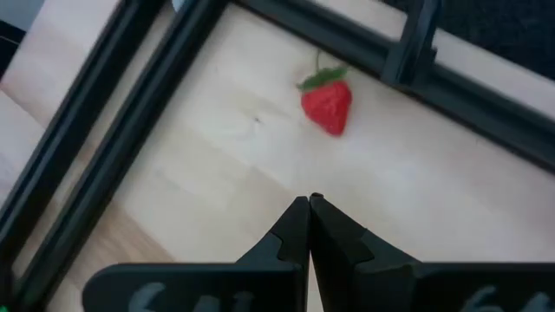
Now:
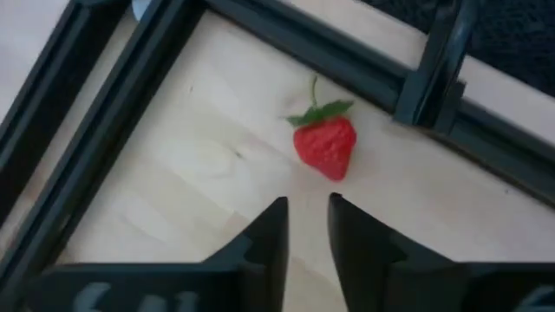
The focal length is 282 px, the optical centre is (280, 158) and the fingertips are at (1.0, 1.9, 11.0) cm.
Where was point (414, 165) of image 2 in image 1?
[400, 122]
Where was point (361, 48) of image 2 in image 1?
[354, 26]
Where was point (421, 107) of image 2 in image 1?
[400, 70]
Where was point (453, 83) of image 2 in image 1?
[424, 49]
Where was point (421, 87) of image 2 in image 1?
[400, 54]
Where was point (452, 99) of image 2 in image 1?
[424, 62]
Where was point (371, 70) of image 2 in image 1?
[362, 43]
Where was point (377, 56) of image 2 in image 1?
[367, 32]
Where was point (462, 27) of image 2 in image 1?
[429, 4]
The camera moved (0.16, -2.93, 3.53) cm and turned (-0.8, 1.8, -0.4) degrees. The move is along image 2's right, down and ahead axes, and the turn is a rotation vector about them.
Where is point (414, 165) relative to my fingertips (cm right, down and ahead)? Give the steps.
In image 1: (400, 122)
Lens distortion: small
With the camera's turn undone = (400, 122) rotated by (0.8, -1.8, 0.4) degrees = (390, 119)
Parallax in y = 119 − 165 = -46 px
Pixels from centre = 119 − 158 = -39 px
Depth = (focal length × move down − pixels from centre × move ahead) ÷ parallax = (282 × (-2.93) − (-39) × 3.53) ÷ (-46) = (-826.26 − (-137.67)) ÷ (-46) = -688.59 ÷ (-46) = 15.0 cm
Right of the camera = (x − centre x) × depth ÷ focal length = (414 − 280) × 15.0 ÷ 282 = 7.1 cm
Down from the camera = (y − centre y) × depth ÷ focal length = (165 − 158) × 15.0 ÷ 282 = 0.4 cm
Offset = (right, down, depth) − fingertips = (7.1, 0.4, 15.0) − (1.0, 1.9, 11.0) = (6.1, -1.5, 4.0) cm
Between the fingers? no
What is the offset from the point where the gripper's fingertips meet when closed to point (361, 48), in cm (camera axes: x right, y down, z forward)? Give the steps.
In image 1: (354, 26)
Lens distortion: small, but the shift is too small to rely on once the turn is undone
Depth ≈ 13.5 cm
Right of the camera = (x − centre x) × depth ÷ focal length = (361 − 280) × 13.5 ÷ 282 = 3.9 cm
Down from the camera = (y − centre y) × depth ÷ focal length = (48 − 158) × 13.5 ÷ 282 = -5.3 cm
Offset = (right, down, depth) − fingertips = (3.9, -5.3, 13.5) − (1.0, 1.9, 11.0) = (2.9, -7.2, 2.5) cm
Between the fingers? no
